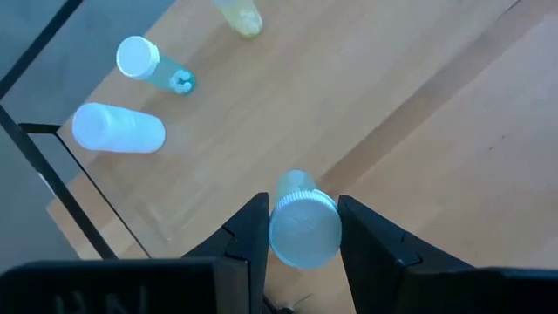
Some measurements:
Quick one: depth of the white bottle at (118, 128), in centimeters?
Answer:
19.2 cm
How much distance separates the camera from the white-capped bottle at (303, 228), in centimeters?
Answer:
9.6 cm
What's the depth to the point at (529, 14), in centimeters?
Answer:
32.1 cm
Work out how far the white bottle at (118, 128) is from the point at (276, 51). In centimeters, please.
Answer:
13.1 cm
